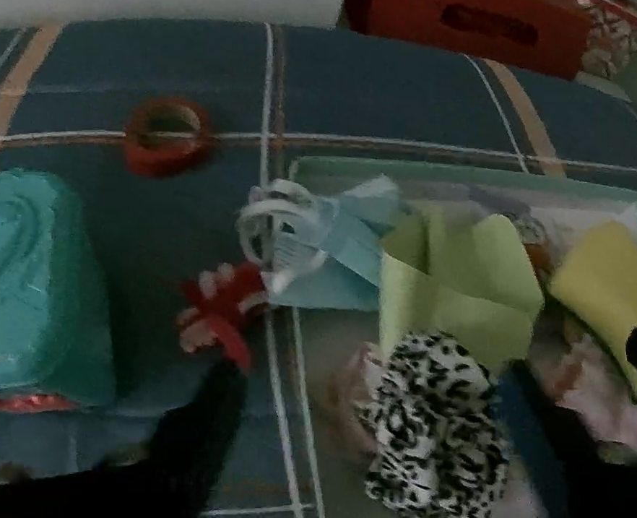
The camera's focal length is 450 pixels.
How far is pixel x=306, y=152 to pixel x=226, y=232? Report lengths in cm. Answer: around 7.9 cm
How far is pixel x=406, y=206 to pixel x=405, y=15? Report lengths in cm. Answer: around 33.2 cm
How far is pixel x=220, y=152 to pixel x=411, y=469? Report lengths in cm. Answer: around 21.0 cm
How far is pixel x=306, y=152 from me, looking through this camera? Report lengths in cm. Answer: around 28.1 cm
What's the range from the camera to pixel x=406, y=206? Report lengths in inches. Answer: around 9.0 in
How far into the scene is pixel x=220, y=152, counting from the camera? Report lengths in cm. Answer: around 26.8 cm
